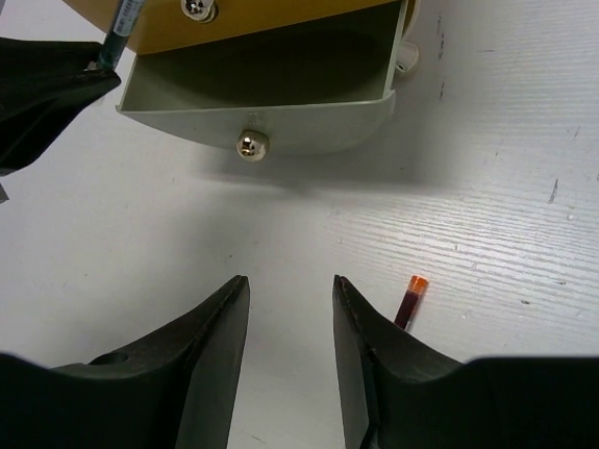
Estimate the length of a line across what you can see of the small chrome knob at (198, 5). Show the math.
Actual size ~ 2.0 cm
Opposite edges: (181, 5), (216, 5)
Apparent size = 216 - 181 = 35 px
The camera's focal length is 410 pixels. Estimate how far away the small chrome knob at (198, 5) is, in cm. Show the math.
Distance = focal length * actual size / apparent size = 410 * 2.0 / 35 = 23.4 cm
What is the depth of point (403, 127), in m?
0.297
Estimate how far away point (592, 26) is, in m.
0.249
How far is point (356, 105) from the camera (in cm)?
21.2
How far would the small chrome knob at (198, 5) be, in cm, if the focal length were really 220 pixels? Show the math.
Distance = focal length * actual size / apparent size = 220 * 2.0 / 35 = 12.6 cm
